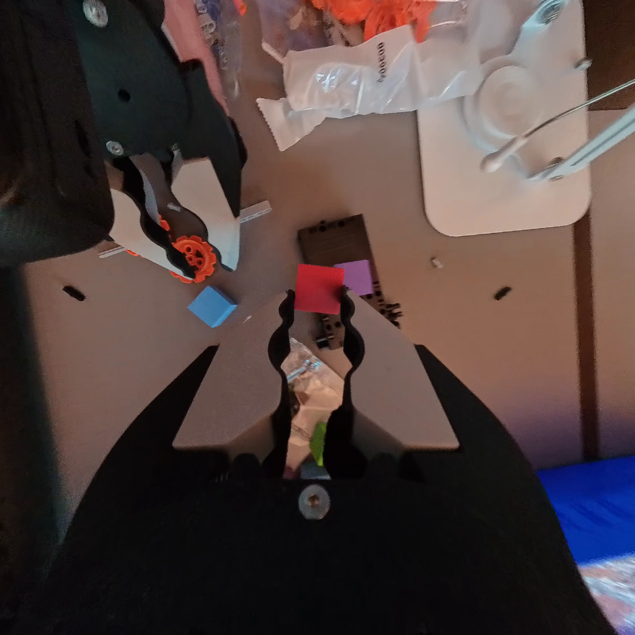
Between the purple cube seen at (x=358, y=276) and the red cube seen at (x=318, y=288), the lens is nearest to the red cube.
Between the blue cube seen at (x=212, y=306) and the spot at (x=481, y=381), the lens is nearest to the blue cube seen at (x=212, y=306).
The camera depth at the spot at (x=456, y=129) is 248 mm.
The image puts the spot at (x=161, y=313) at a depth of 236 mm.
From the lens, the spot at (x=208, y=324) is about 240 mm away.
